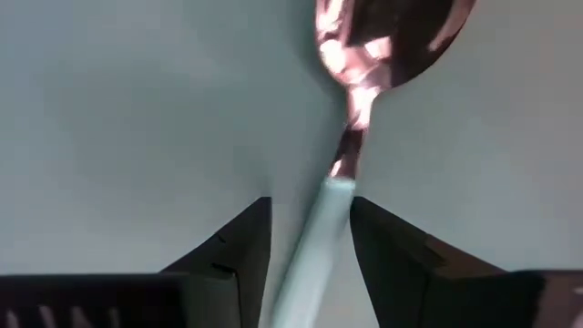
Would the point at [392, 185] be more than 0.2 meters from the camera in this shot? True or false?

False.

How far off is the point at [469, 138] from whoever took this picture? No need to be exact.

It's roughly 0.10 meters from the lens.

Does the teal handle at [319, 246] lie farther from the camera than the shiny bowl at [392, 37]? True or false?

True.

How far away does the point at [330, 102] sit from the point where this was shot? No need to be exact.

Depth: 0.09 meters.

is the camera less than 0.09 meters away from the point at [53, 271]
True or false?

False.

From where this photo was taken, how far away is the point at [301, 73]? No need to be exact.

Close to 0.09 meters.

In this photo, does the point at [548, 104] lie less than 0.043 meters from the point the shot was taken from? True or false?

False.

